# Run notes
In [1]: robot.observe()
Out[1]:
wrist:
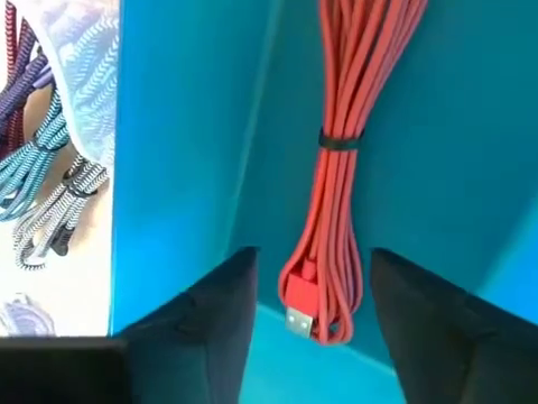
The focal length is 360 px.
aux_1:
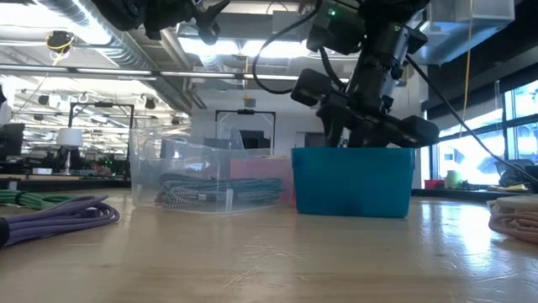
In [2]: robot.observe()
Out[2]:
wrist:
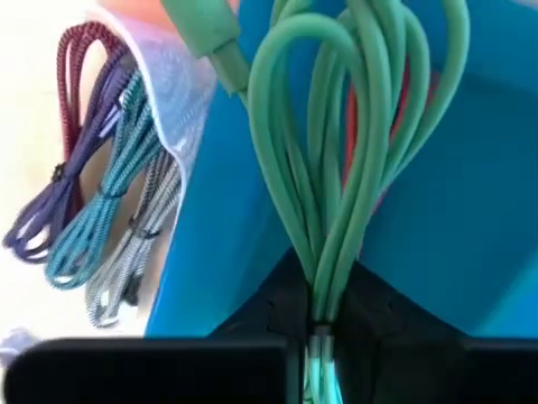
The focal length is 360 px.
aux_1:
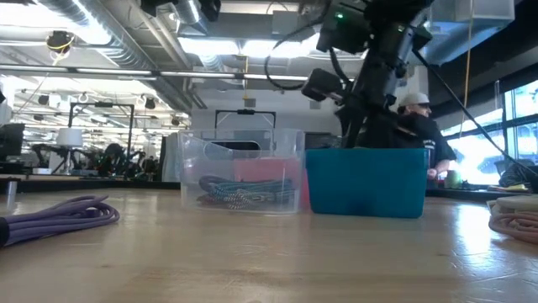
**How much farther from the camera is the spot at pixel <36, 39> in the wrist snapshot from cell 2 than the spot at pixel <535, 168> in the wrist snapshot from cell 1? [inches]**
3.5 inches

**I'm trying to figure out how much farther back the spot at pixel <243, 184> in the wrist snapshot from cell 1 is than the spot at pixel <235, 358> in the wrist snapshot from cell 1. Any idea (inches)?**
3.2 inches

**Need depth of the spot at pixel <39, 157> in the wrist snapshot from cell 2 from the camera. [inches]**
9.2 inches

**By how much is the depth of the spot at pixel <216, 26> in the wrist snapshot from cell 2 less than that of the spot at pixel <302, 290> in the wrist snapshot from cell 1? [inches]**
2.1 inches

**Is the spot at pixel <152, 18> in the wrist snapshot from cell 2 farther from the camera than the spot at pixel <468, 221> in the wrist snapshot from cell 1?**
yep

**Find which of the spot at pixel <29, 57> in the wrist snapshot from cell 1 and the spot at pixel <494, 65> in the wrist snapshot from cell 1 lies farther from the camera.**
the spot at pixel <29, 57> in the wrist snapshot from cell 1

